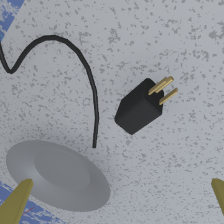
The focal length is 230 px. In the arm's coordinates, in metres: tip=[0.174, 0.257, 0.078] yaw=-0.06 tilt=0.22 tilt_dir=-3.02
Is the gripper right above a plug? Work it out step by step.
Plug: at (142, 104)
Where the gripper would land: (141, 101)
Offset right in the picture ≈ 0.001 m
Offset up in the picture ≈ -0.003 m
Picture right, in the arm's axes = (cos(yaw), sin(yaw)) = (cos(-0.06), sin(-0.06)) = (0.998, -0.060)
Picture up, in the arm's axes = (-sin(yaw), cos(yaw)) = (0.060, 0.998)
Move = offset right · picture right + offset up · picture up = 0.001 · (0.998, -0.060) + (-0.003) · (0.060, 0.998) = (0.001, -0.003) m
New position = tip + move = (0.174, 0.257) + (0.001, -0.003) = (0.175, 0.254) m
Distance to move = √(0.001² + (-0.003)²) = 0.003 m
Lined up (within 0.02 m)? 0.003 < 0.02, so yes
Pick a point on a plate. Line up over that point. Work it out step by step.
Plate: at (58, 175)
Where the gripper would land: (141, 101)
Offset right in the picture ≈ -0.114 m
Offset up in the picture ≈ -0.167 m
Picture right, in the arm's axes = (cos(yaw), sin(yaw)) = (cos(-0.06), sin(-0.06)) = (0.998, -0.060)
Picture up, in the arm's axes = (-sin(yaw), cos(yaw)) = (0.060, 0.998)
Move = offset right · picture right + offset up · picture up = -0.114 · (0.998, -0.060) + (-0.167) · (0.060, 0.998) = (-0.124, -0.160) m
New position = tip + move = (0.174, 0.257) + (-0.124, -0.160) = (0.050, 0.097) m
Distance to move = √((-0.124)² + (-0.160)²) = 0.202 m
Already lined up (within 0.02 m)? 0.202 ≥ 0.02, so no
